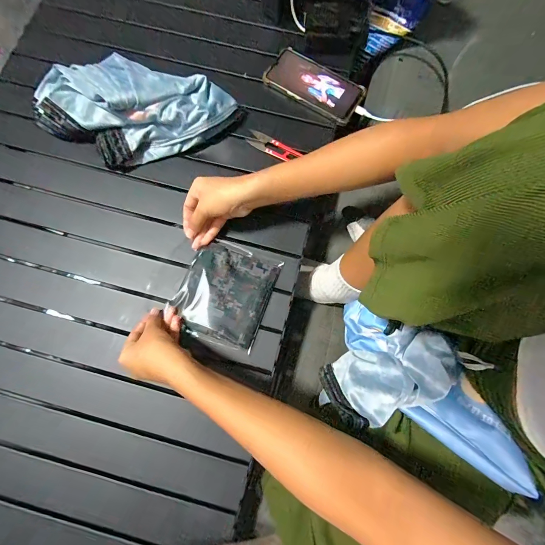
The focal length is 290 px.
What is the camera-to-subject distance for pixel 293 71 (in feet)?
1.65

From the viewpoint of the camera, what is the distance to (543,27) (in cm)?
57.8

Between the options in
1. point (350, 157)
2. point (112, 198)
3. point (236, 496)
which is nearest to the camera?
point (350, 157)

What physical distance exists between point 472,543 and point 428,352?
215 mm

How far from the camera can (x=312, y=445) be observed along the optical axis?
0.26 m

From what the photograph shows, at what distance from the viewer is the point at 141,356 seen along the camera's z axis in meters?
0.32

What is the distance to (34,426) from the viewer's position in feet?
1.26

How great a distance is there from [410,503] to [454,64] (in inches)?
29.89

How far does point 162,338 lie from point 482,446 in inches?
15.22

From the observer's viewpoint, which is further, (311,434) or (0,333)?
(0,333)

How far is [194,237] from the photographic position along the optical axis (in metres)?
0.43

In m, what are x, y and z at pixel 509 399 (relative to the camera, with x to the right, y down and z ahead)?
(0.275, 0.148, 0.340)

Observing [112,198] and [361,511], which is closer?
[361,511]

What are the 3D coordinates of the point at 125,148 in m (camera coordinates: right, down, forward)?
(-0.226, -0.190, 0.448)

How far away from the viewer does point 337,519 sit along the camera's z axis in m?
0.23

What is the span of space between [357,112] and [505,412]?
479 mm

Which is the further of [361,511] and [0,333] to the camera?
[0,333]

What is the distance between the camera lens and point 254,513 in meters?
0.38

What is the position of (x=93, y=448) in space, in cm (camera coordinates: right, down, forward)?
(-23.5, 23.1, 38.3)

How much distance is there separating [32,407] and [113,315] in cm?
15.3

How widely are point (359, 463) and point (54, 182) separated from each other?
56.6 centimetres

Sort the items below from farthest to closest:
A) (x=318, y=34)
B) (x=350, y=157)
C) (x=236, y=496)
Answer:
(x=318, y=34)
(x=236, y=496)
(x=350, y=157)

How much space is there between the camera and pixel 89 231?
45.0 cm
